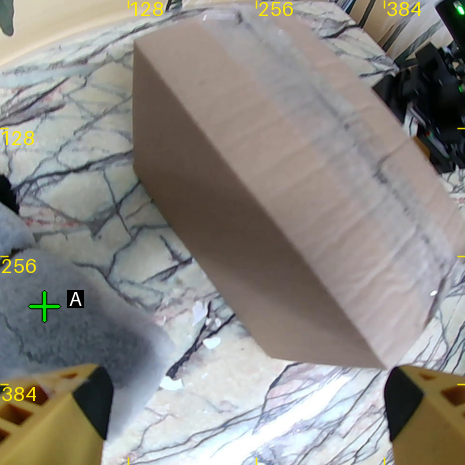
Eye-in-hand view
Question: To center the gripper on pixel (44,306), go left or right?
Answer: Left.

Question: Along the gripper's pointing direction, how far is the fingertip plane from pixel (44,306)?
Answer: Around 0.047 meters.

